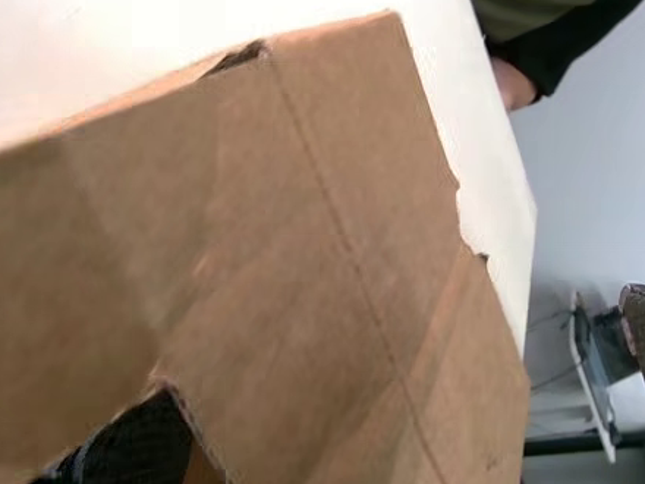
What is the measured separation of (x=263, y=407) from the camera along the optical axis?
72mm

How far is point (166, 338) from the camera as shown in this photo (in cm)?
6.2

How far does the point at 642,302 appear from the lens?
0.092m

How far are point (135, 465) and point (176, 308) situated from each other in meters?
0.023

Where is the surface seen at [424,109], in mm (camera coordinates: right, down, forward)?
(22, -29, 124)

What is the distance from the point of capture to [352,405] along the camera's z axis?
8.9cm

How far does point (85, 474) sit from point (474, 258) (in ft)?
0.350

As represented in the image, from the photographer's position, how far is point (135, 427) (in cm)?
6.8

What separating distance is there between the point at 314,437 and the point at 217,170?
39 mm

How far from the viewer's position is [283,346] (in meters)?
0.076

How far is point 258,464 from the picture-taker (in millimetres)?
72

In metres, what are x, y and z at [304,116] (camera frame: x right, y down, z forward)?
(-0.003, -0.018, 0.083)

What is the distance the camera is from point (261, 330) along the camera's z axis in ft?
0.236

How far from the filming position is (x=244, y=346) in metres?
0.069

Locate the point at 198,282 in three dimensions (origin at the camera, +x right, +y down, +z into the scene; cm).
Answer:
(-1.4, 0.4, 6.5)
